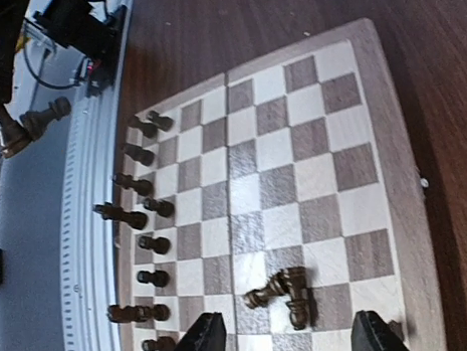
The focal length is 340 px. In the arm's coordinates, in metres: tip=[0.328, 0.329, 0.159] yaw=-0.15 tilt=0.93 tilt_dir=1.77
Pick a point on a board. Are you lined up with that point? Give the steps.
Board: at (283, 165)
Where the gripper would land if lowered vertically: (378, 308)
Error right in the image: about -0.058 m
Error up in the image: about 0.109 m
Image right, in the arm's axes = (cos(yaw), sin(yaw)) = (cos(-0.15), sin(-0.15)) = (0.989, -0.149)
Image up, in the arm's axes = (-sin(yaw), cos(yaw)) = (0.149, 0.989)
Move = error right * image right + error up * image up = -0.058 * (0.989, -0.149) + 0.109 * (0.149, 0.989) = (-0.041, 0.116) m
Target = tip + move = (0.328, 0.329) + (-0.041, 0.116) = (0.287, 0.445) m
Length of the move = sqrt((-0.041)^2 + 0.116^2) = 0.123 m
Lined up (within 0.02 m)? 0.123 >= 0.02, so no
